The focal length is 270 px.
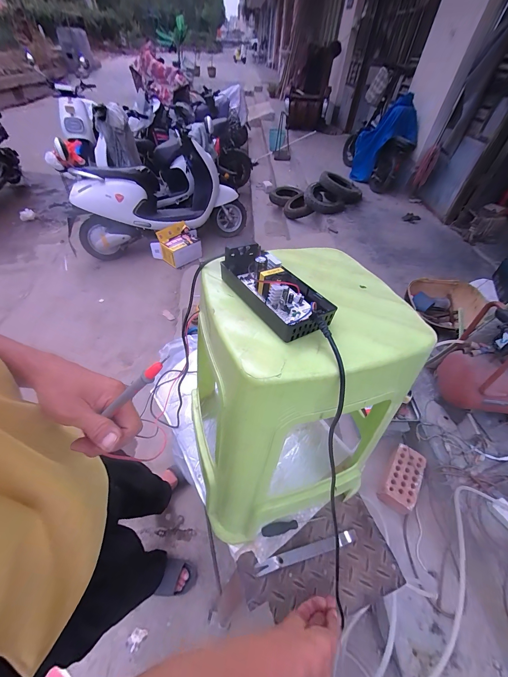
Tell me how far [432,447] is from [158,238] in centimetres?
225.8

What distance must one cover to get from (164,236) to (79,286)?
2.501 feet

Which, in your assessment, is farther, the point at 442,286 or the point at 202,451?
the point at 442,286

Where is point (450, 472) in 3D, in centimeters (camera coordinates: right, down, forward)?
(70.2, 48.0, 95.9)

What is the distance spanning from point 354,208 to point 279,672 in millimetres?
2654

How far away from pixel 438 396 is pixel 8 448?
1.395 metres

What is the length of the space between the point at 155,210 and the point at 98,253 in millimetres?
577

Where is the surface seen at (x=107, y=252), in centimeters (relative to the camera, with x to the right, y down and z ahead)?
(-118.7, -70.0, 217.3)

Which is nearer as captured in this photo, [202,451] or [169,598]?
[202,451]

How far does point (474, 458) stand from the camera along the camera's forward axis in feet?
3.243

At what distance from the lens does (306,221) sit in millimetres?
2452

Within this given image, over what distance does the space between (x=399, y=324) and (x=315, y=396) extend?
164mm

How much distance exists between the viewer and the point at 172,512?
117.1cm

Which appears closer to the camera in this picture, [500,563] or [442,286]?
[500,563]

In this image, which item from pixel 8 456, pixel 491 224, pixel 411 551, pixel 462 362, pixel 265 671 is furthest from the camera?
pixel 491 224

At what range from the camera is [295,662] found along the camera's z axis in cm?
34.2

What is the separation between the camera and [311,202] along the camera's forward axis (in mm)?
2302

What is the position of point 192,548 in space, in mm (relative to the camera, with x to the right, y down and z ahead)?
(-250, 860, 1095)

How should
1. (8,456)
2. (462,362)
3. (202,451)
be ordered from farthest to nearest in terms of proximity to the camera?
(462,362) → (202,451) → (8,456)

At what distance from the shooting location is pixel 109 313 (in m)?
1.973

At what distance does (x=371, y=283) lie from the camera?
1.429ft

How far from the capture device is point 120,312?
1983 millimetres

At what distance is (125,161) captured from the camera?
2123 mm
